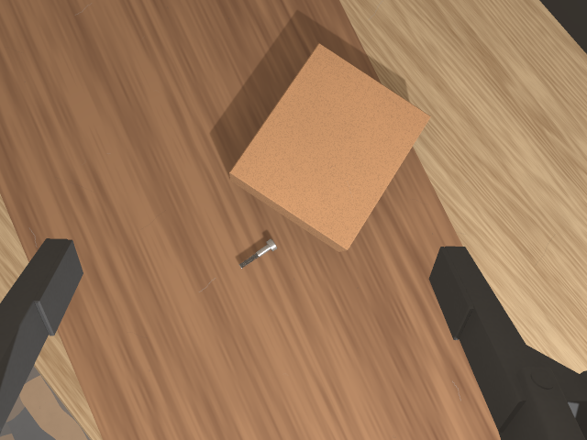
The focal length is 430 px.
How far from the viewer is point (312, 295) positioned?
1.161 ft

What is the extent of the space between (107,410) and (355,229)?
0.234m

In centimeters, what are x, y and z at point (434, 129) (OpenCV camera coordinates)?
(12.3, -7.9, 38.4)

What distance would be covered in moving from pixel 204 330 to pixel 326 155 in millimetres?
168

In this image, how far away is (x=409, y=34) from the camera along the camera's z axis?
15.44 inches

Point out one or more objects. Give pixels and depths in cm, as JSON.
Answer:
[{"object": "bolt", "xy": [260, 253], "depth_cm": 34.6}, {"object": "box", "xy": [329, 148], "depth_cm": 33.6}]

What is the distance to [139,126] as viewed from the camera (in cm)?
35.4

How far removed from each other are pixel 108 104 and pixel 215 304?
0.186m

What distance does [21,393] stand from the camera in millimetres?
925

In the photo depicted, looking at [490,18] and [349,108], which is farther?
[490,18]

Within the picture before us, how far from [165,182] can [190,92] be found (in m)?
0.080

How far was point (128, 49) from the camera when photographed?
36.1cm

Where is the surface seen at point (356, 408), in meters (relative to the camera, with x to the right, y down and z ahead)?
(0.050, 0.150, 0.347)

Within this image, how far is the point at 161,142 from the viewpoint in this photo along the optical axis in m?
0.355

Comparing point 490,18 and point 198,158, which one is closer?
point 198,158

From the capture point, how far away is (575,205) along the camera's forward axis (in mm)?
390

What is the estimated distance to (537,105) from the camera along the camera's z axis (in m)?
0.398
